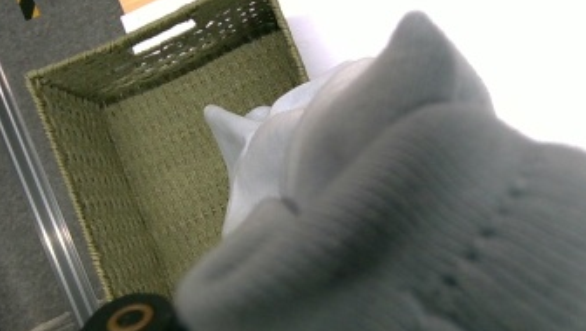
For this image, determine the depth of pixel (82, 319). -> 1173 millimetres
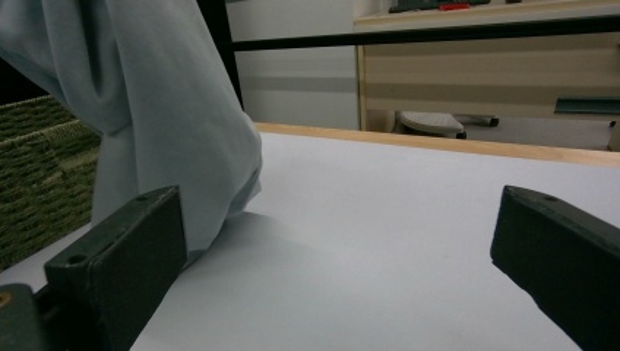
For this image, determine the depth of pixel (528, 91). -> 1224 millimetres
